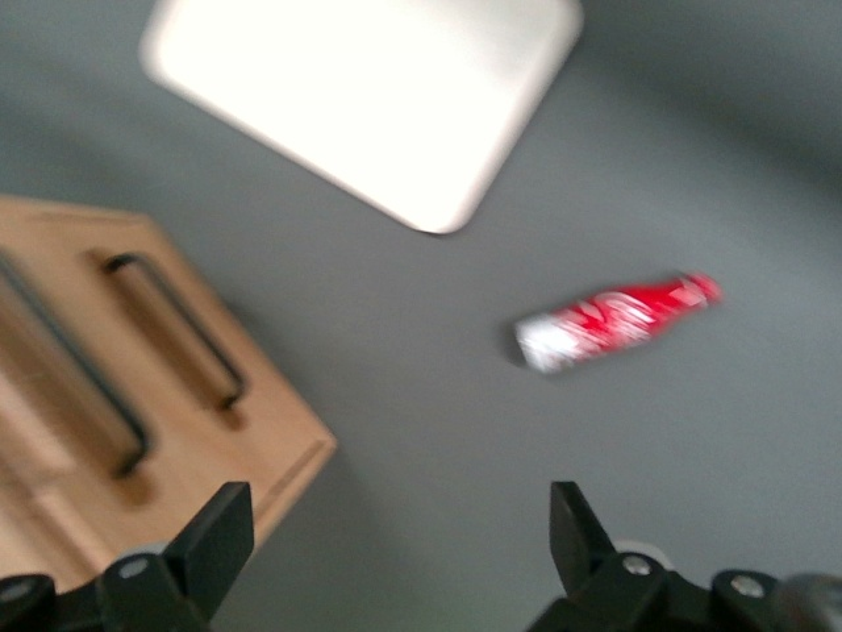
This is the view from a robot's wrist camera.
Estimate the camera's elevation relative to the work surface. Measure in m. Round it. 0.54 m
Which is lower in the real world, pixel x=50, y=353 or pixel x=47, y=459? Pixel x=50, y=353
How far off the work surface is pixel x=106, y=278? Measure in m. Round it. 0.14 m
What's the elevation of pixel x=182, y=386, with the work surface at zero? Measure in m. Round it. 0.16 m
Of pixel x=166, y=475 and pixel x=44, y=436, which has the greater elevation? Pixel x=44, y=436
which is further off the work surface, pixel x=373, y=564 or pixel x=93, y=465 Pixel x=93, y=465
